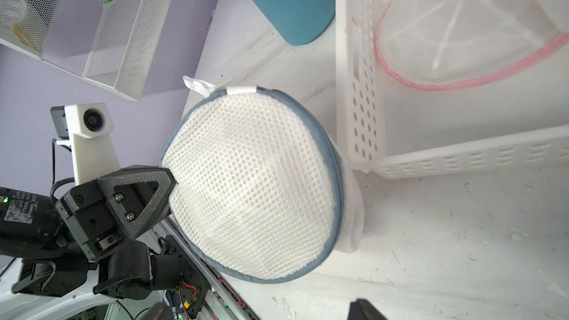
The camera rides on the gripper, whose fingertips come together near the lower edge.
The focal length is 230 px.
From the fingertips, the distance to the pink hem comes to 0.270m.
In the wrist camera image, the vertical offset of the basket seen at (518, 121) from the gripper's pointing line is 0.043m up.
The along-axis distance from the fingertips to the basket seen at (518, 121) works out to 0.130m.
